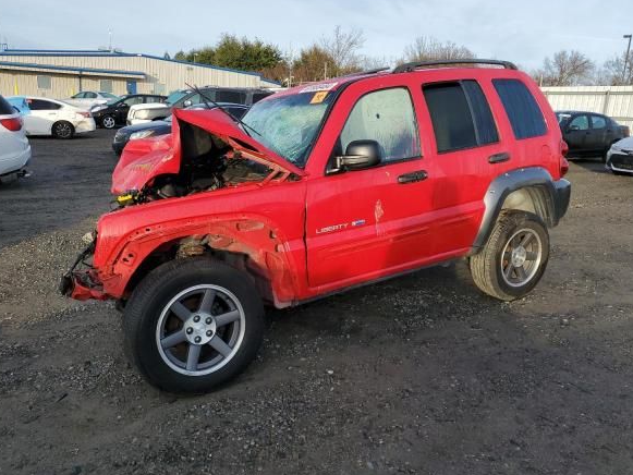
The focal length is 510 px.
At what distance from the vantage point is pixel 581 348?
3.74 metres

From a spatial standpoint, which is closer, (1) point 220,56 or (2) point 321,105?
(2) point 321,105

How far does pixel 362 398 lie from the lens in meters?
3.11

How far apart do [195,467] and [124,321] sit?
2.97 ft

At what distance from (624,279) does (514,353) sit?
237 centimetres

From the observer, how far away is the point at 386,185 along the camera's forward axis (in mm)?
3547

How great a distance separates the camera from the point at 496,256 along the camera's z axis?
14.1 feet

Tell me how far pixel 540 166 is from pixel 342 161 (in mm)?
2139

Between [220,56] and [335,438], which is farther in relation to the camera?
[220,56]

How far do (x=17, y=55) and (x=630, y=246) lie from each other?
4096 centimetres

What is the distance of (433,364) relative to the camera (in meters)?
3.51

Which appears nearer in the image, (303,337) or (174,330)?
(174,330)

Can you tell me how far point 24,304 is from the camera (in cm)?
447

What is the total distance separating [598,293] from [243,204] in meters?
3.63

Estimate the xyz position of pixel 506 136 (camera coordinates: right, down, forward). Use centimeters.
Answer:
(157, -84, 421)

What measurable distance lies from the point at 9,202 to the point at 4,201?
137 millimetres

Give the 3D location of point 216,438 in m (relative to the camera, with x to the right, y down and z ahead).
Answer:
(-0.54, 1.09, 2.76)

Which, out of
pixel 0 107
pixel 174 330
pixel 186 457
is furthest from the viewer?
pixel 0 107

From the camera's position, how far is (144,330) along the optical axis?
2889mm

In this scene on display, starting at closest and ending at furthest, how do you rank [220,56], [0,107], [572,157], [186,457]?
[186,457], [0,107], [572,157], [220,56]

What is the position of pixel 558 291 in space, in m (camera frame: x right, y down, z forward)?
(2.31, 0.51, 4.85)

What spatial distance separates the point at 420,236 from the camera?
12.6 ft

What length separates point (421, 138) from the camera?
3756 millimetres
